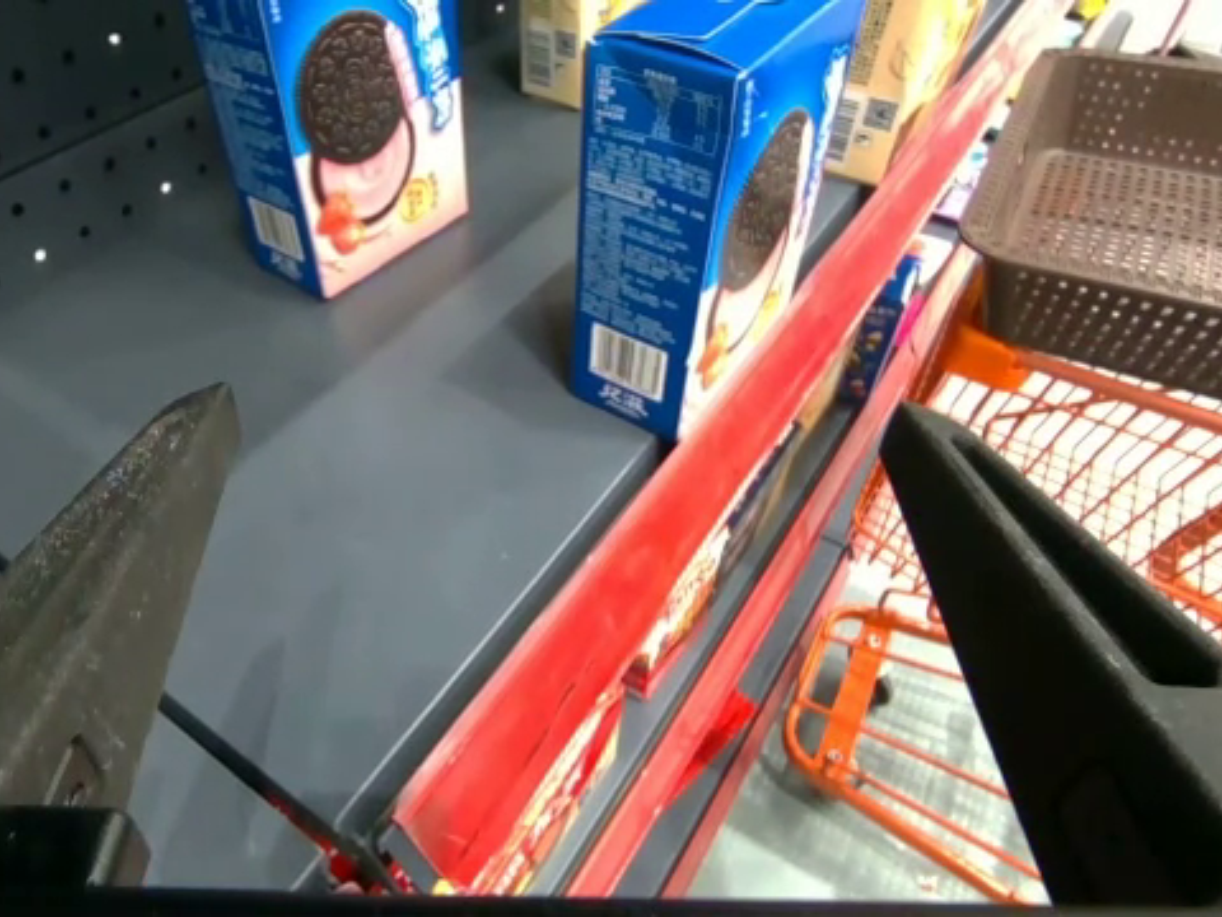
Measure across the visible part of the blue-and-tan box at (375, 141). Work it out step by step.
Actual size ≈ 10.1 cm
Edge pixels: (228, 150), (461, 137)
Size in pixels = √((461 − 228)² + (150 − 137)²) = 233 px
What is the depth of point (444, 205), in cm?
37.9
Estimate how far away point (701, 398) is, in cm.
30.1
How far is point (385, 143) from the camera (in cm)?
34.1
